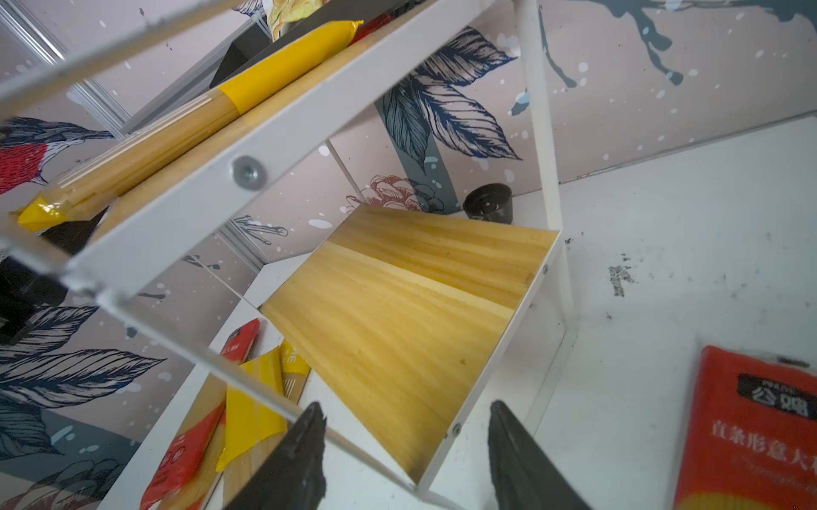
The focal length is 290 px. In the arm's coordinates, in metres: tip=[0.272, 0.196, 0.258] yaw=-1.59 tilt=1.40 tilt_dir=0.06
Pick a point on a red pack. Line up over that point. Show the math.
Red pack: at (730, 480)
Where the gripper would land: below the picture
Gap right in the picture ≈ 0.149 m
Gap up in the picture ≈ 0.021 m
Picture right, in the arm's axes = (cos(yaw), sin(yaw)) = (cos(-1.59), sin(-1.59)) = (-0.019, -1.000)
Picture up, in the arm's axes = (-sin(yaw), cos(yaw)) = (1.000, -0.019)
Move = gap right * picture right + gap up * picture up = 0.149 * (-0.019, -1.000) + 0.021 * (1.000, -0.019) = (0.018, -0.149) m
New position = tip + move = (0.272, 0.196) + (0.018, -0.149) = (0.290, 0.047) m
Distance to move = sqrt(0.018^2 + (-0.149)^2) = 0.150 m
Lined up to begin with (within 0.02 m)? 0.150 >= 0.02, so no
